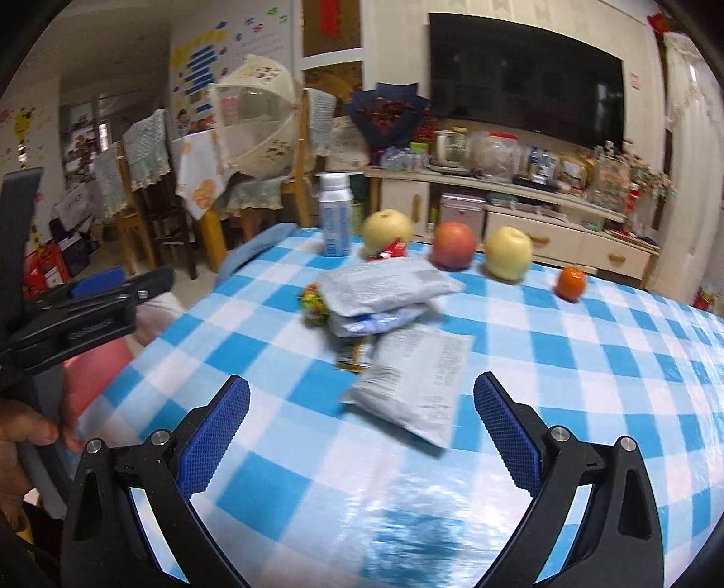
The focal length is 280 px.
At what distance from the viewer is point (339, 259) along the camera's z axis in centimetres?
45.2

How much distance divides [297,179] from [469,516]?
1.471m

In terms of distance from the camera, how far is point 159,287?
0.497 feet

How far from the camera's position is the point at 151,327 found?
0.358m

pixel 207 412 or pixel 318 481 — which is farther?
pixel 318 481

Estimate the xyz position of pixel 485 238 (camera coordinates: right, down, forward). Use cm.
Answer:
(61.5, -30.8, 129.5)

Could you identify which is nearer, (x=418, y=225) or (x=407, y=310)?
(x=407, y=310)

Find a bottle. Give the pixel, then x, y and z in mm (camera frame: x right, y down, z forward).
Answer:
(336,217), at (-43, -128, 421)

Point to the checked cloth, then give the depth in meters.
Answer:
(588, 362), 0.236 meters

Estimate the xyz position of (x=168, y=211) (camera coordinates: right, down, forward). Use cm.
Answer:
(-105.5, -47.2, 117.8)

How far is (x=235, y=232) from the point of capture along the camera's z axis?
67.65 inches

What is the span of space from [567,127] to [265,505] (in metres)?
1.859

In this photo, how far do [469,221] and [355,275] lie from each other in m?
1.153

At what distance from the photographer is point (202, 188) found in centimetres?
112.1

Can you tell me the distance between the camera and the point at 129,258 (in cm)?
147.9

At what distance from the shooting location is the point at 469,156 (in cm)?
121.6

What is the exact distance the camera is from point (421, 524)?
135 millimetres

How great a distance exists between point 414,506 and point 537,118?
1.737m

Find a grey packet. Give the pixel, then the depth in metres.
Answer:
[416, 385], 0.210 metres

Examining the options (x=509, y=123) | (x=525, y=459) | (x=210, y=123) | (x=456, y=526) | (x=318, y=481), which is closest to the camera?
(x=525, y=459)
